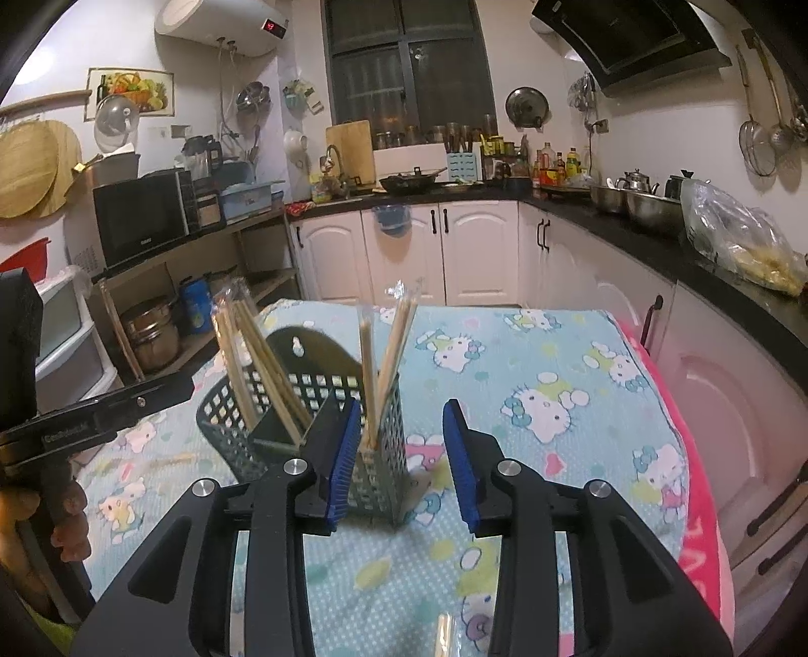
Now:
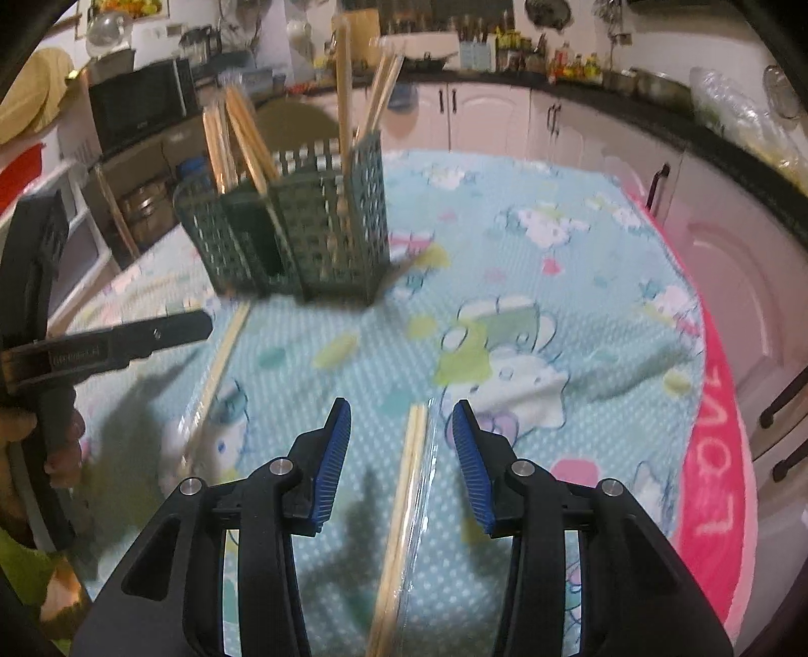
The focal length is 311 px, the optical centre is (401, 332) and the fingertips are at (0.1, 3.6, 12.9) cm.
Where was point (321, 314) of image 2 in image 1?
[352, 534]
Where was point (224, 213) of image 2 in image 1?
[251, 445]
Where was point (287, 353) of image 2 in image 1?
[329, 571]
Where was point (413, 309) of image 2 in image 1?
[435, 532]
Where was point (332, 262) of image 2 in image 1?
[358, 487]
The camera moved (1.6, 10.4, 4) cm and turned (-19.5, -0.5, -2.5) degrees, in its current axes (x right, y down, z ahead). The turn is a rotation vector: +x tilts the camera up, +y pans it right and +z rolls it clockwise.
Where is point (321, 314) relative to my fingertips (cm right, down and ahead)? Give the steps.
Same point in image 1: (352, 534)
Lens distortion: too large to triangulate
Depth: about 23.9 cm
Right of the camera: about -6.3 cm
Down from the camera: about -1.4 cm
Offset = (right, down, depth) - fingertips = (-6.3, -1.4, 23.9) - (0.1, 3.6, 12.9) = (-6.4, -5.0, 11.0) cm
Would the fingertips close on that exact spot? no
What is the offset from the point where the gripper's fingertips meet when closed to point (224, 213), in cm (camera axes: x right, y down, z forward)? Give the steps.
Same point in image 1: (251, 445)
Lens distortion: too large to triangulate
Depth: about 20.2 cm
Right of the camera: about -13.8 cm
Down from the camera: about -9.3 cm
Offset = (right, down, depth) - fingertips = (-13.8, -9.3, 20.2) - (0.1, 3.6, 12.9) = (-13.9, -12.9, 7.3) cm
Would the fingertips close on that exact spot? no
